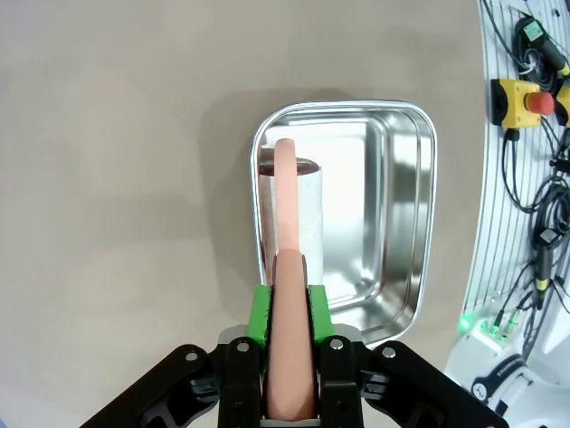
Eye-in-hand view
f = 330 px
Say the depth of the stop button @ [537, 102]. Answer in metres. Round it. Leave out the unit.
0.37
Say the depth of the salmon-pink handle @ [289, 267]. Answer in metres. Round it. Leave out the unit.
0.15
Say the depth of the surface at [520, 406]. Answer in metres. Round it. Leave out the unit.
0.40
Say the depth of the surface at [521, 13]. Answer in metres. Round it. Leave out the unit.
0.42
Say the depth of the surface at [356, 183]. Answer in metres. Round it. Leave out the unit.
0.26
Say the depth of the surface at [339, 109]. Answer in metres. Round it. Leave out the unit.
0.19
